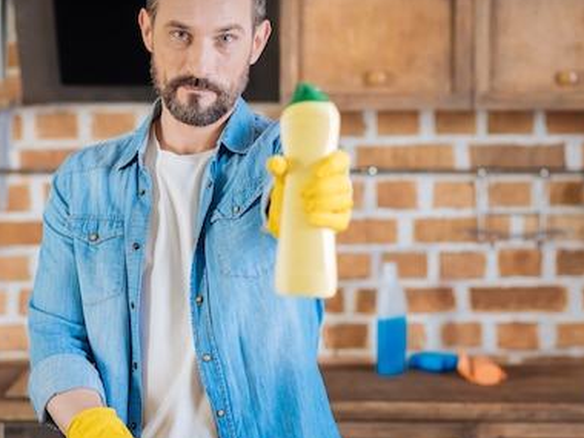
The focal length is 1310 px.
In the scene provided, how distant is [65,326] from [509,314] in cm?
165

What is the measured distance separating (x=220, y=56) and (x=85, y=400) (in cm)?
55

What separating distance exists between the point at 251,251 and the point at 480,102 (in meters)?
1.29

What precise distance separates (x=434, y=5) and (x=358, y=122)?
42cm

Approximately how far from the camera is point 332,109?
5.56 ft

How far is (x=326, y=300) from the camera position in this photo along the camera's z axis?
3439 millimetres

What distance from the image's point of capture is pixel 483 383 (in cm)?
314

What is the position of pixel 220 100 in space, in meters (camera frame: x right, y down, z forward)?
(-0.11, -0.18, 1.99)

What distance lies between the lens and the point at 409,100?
3.17 meters

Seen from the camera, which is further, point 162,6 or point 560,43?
point 560,43

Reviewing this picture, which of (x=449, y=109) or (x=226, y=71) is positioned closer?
(x=226, y=71)

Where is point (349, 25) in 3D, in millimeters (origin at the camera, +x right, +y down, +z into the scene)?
(138, -465, 3135)

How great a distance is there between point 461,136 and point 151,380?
1.59m

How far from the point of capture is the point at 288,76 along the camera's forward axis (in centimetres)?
313

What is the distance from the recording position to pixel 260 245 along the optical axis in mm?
2048

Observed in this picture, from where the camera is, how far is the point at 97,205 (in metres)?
2.12

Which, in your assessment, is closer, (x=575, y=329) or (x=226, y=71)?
(x=226, y=71)

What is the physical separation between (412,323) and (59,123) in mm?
1069

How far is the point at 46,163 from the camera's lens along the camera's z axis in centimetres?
345

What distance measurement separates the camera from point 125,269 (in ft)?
6.82

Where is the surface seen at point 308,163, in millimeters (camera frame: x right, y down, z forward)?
(21, -72, 1697)
